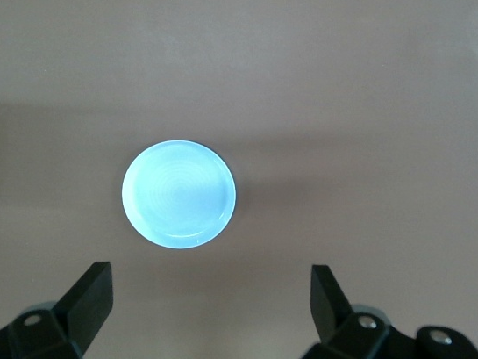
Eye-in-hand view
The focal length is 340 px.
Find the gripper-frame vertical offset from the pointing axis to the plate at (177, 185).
Down 4.7 cm.
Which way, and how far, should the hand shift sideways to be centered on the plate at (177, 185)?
Left 8.5 cm.
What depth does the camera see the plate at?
57.0 cm.
